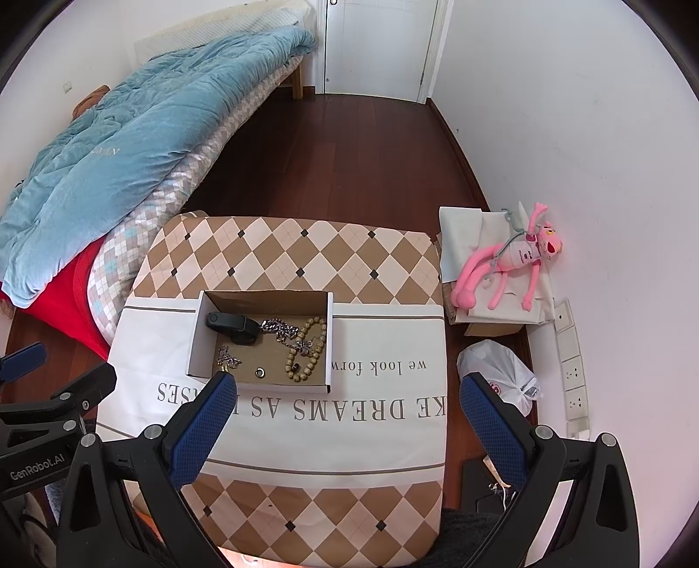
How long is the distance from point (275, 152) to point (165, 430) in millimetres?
1563

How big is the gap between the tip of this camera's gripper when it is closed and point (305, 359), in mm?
253

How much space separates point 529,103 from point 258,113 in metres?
1.77

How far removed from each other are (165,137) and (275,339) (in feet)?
1.83

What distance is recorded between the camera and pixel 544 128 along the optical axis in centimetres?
60.6

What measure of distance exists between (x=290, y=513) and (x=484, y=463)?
0.68 meters

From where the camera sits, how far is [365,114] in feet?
5.32

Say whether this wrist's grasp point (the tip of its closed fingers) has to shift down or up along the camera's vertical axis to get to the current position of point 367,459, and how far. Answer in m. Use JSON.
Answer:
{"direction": "down", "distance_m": 0.179}

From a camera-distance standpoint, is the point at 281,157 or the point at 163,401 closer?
the point at 163,401

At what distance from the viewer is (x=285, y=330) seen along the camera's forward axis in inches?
14.99

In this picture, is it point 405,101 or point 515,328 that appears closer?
point 515,328

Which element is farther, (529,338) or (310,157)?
(310,157)

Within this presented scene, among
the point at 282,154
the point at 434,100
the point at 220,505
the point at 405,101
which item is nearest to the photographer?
the point at 220,505

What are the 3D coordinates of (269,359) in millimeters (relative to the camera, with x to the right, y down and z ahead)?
(-111, 89, 365)

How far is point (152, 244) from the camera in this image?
48.8cm

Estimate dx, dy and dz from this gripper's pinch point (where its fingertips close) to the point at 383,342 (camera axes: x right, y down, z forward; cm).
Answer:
(5.1, 3.0, 26.0)

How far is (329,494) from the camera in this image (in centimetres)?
28.4

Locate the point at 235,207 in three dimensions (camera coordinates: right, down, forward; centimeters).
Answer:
(-51.4, -41.2, 111.3)

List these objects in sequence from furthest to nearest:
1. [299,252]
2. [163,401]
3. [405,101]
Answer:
[405,101], [299,252], [163,401]

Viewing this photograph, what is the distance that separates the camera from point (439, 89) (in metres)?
1.54

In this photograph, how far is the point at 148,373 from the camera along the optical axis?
33.5 centimetres

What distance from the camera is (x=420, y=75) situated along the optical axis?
1.57m

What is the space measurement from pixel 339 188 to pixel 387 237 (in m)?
0.82

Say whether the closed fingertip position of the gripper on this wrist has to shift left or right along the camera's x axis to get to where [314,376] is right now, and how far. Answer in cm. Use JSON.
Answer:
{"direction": "left", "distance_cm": 4.7}

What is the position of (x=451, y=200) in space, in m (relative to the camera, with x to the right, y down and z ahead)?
(0.520, -0.486, 1.221)

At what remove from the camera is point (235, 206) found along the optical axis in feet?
3.65

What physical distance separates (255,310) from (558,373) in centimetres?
83.4
